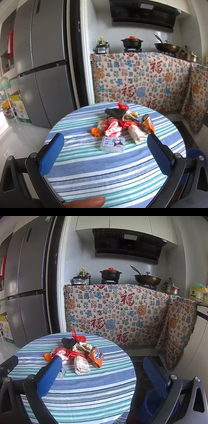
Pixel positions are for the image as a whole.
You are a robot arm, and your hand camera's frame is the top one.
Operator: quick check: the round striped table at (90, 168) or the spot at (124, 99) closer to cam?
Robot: the round striped table at (90, 168)
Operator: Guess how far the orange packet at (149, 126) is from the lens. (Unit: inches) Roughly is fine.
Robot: around 15 in
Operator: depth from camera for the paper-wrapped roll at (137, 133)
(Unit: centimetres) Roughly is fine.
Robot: around 36 cm
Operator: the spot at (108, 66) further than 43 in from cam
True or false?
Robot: false
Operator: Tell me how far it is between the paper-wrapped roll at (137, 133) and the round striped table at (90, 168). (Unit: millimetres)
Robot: around 219 mm
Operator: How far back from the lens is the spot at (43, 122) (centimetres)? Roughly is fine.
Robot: around 113 cm
